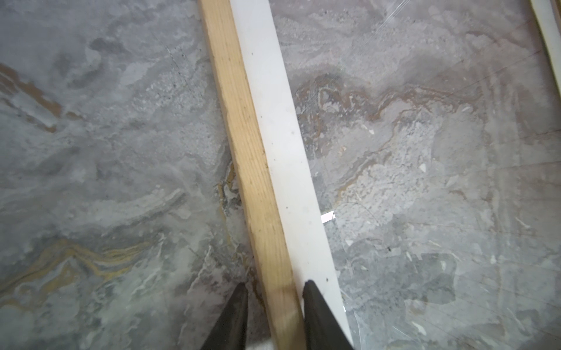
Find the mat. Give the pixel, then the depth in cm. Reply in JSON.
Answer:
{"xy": [273, 121], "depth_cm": 11.6}

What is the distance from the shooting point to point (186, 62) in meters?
0.108

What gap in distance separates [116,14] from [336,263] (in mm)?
175

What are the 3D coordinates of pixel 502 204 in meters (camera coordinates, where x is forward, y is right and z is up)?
(0.154, 0.179, -0.017)

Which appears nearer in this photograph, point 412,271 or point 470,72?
point 412,271

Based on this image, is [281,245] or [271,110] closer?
[281,245]

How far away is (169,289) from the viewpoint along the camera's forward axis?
9.5 cm

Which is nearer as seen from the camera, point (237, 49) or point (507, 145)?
point (237, 49)

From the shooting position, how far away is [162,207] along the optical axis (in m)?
0.098

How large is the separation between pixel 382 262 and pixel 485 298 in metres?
0.090

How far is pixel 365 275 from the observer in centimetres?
12.0

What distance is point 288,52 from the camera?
0.124 metres

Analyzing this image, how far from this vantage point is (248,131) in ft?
0.323

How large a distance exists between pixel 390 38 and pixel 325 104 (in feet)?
0.253

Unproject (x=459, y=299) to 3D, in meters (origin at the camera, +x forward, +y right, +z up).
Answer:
(0.135, 0.128, -0.077)

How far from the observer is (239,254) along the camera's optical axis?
104 millimetres

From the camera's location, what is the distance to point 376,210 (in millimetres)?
127

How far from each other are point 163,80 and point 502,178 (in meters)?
0.252
